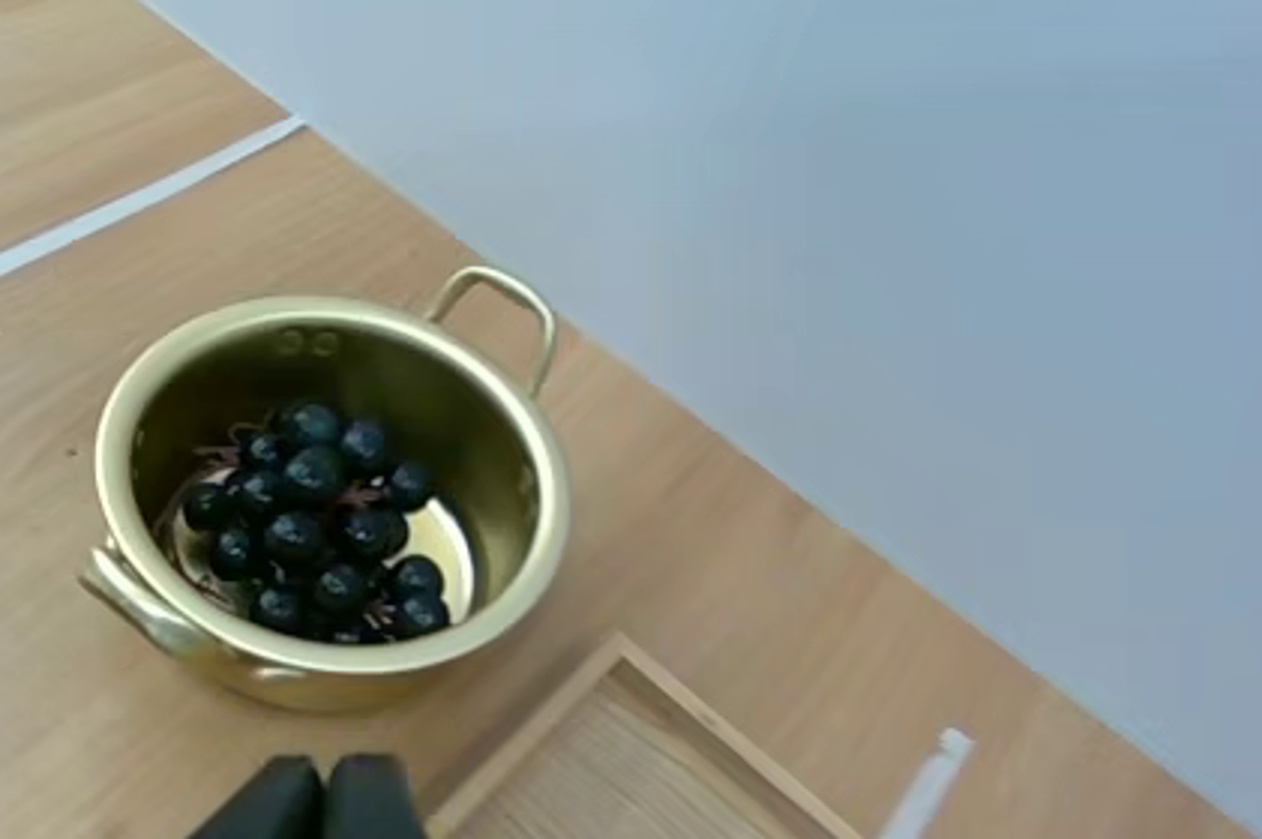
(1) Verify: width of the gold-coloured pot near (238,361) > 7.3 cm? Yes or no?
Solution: yes
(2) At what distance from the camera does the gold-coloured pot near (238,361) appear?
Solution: 44.4 cm
